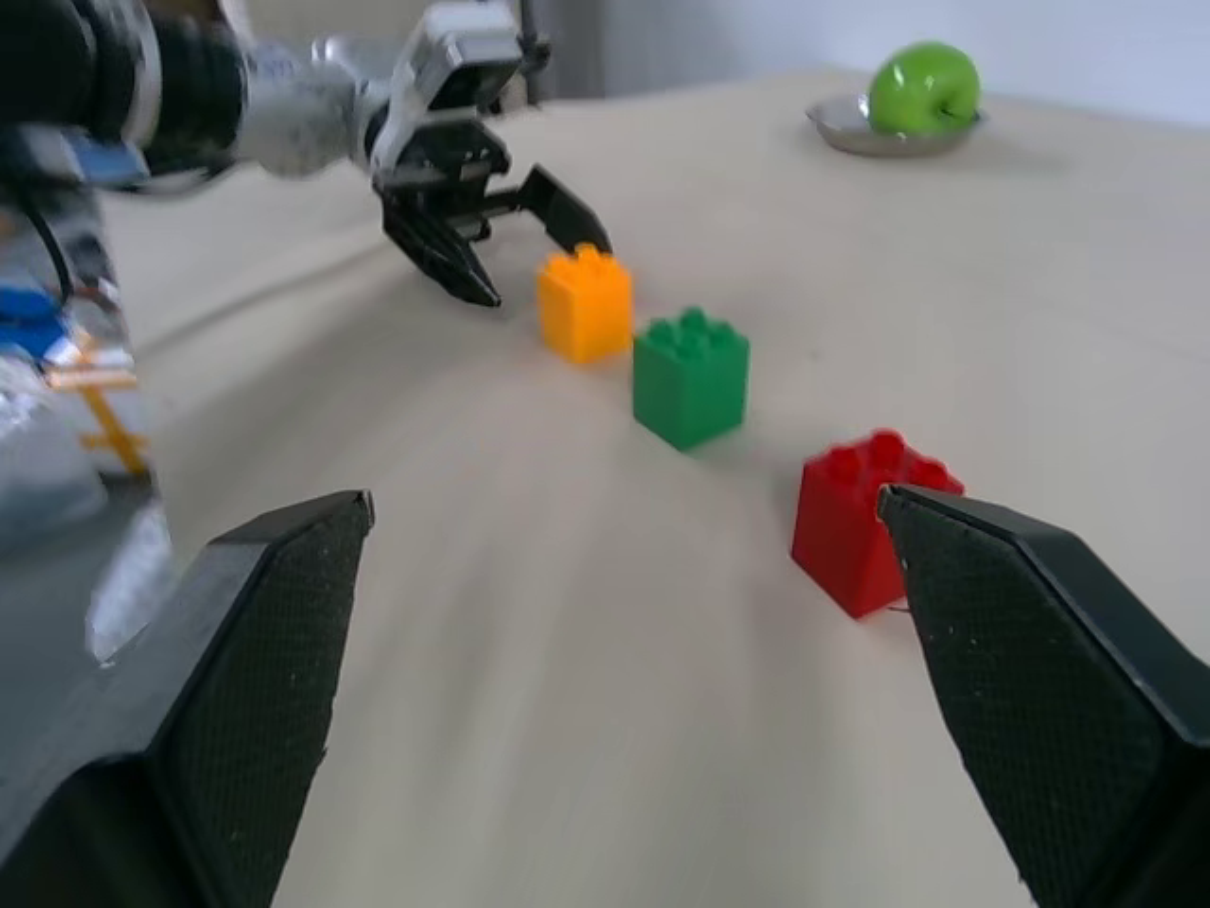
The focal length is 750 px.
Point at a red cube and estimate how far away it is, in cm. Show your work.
Location: (842, 543)
Endpoints: (821, 585), (904, 443)
Size in pixels = √((904 - 821)² + (585 - 443)²) = 164 px
Real size ≈ 4.7 cm
Distance from the camera = focal length × real size / size in pixels = 750 × 4.7 / 164 = 21.5 cm
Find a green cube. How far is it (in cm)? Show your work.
Location: (691, 358)
Endpoints: (691, 309), (691, 447)
Size in pixels = 447 - 309 = 138 px
Real size ≈ 5.1 cm
Distance from the camera = focal length × real size / size in pixels = 750 × 5.1 / 138 = 27.7 cm
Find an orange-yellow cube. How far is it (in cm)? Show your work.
Location: (587, 311)
Endpoints: (586, 246), (586, 362)
Size in pixels = 362 - 246 = 116 px
Real size ≈ 5.0 cm
Distance from the camera = focal length × real size / size in pixels = 750 × 5.0 / 116 = 32.3 cm
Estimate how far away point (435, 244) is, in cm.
36.7
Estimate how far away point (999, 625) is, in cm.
7.6
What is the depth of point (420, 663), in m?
0.21
